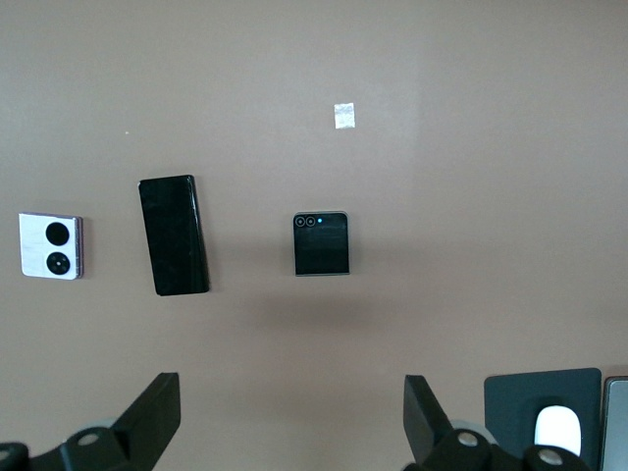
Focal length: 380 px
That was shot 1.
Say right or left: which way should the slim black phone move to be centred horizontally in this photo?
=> right
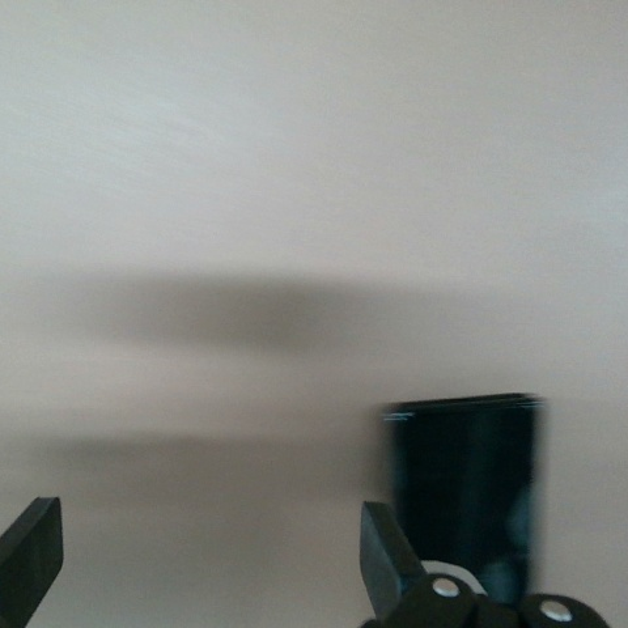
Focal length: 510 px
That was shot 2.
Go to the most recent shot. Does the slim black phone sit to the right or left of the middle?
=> right
